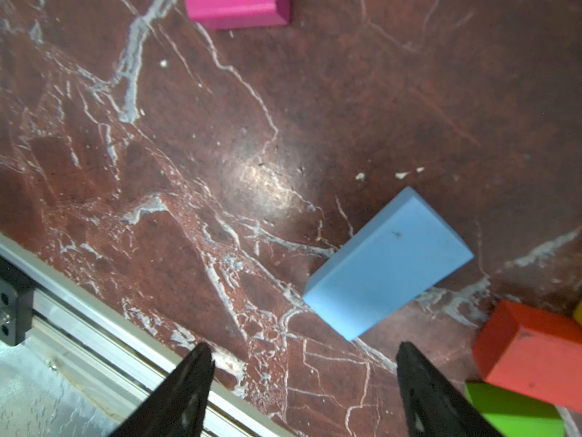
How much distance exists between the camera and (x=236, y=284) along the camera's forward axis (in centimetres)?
13.4

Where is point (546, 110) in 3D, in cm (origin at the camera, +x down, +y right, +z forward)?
(-3.2, 8.1, 7.3)

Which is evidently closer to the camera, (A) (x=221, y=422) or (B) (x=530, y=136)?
(B) (x=530, y=136)

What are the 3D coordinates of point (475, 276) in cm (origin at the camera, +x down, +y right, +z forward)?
(2.2, 7.6, 9.7)

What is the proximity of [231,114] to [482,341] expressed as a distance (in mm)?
139

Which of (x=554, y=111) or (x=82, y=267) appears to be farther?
(x=82, y=267)

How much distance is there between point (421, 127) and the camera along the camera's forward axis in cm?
8.4

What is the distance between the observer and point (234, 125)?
0.103 meters

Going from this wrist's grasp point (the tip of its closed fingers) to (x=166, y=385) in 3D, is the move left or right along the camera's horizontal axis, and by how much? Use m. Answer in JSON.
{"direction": "left", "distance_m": 0.042}

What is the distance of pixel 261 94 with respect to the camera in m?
0.096

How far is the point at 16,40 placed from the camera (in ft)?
0.389

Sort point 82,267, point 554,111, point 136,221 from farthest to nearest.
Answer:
point 82,267
point 136,221
point 554,111

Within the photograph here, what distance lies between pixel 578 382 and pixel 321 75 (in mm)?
139

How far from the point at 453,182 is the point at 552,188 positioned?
1.21 inches

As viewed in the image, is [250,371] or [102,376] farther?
[102,376]

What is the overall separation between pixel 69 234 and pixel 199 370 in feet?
0.430

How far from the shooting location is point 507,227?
0.286ft

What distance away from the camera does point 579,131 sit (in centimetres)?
7.2

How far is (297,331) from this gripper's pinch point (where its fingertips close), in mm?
39

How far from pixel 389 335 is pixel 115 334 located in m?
0.184

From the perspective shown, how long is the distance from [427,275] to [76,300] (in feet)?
0.725

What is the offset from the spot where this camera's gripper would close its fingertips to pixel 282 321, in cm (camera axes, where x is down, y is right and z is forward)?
(0.2, -1.0, 3.8)

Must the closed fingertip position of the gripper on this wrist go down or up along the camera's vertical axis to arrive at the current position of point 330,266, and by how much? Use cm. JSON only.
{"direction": "up", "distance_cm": 3.1}

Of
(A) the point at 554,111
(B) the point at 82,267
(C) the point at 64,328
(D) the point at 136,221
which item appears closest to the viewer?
(A) the point at 554,111

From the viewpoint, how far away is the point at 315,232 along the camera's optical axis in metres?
0.110

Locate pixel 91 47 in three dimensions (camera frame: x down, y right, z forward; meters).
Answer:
(-0.069, -0.086, 0.109)

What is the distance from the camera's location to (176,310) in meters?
0.155
